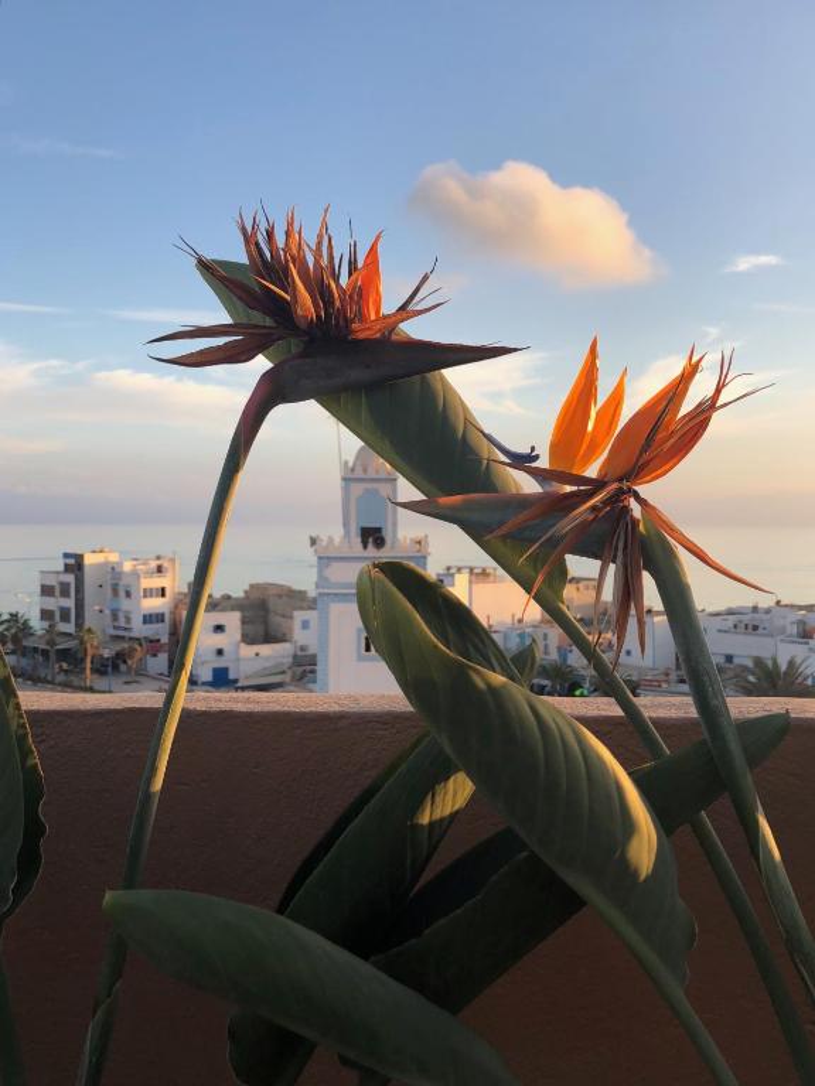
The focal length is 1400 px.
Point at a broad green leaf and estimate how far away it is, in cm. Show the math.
Pixel: (374, 850)
Edge pixels: (259, 1083), (480, 625)
Apparent span = sqrt((480 - 259)**2 + (1083 - 625)**2) = 509 px
Physical span ~ 35.0 cm
Depth = focal length * physical span / apparent span = 1400 * 35.0 / 509 = 96.3 cm
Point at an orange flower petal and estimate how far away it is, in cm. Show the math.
Pixel: (648, 423)
Edge pixels: (604, 478), (701, 357)
Apparent span = sqrt((701 - 604)**2 + (478 - 357)**2) = 155 px
Physical span ~ 10.3 cm
Depth = focal length * physical span / apparent span = 1400 * 10.3 / 155 = 93.0 cm
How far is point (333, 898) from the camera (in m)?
0.946
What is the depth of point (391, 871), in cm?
95.8
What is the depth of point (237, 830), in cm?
123.8
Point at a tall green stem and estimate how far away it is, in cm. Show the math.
Pixel: (169, 721)
Edge pixels: (84, 1083), (270, 371)
Apparent span = sqrt((270 - 84)**2 + (1083 - 371)**2) = 736 px
Physical span ~ 49.3 cm
Depth = focal length * physical span / apparent span = 1400 * 49.3 / 736 = 93.8 cm
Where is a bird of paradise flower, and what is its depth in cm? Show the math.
Pixel: (610, 480)
Edge pixels: (531, 596), (723, 355)
Apparent span = sqrt((723 - 531)**2 + (596 - 355)**2) = 308 px
Physical span ~ 20.5 cm
Depth = focal length * physical span / apparent span = 1400 * 20.5 / 308 = 93.2 cm
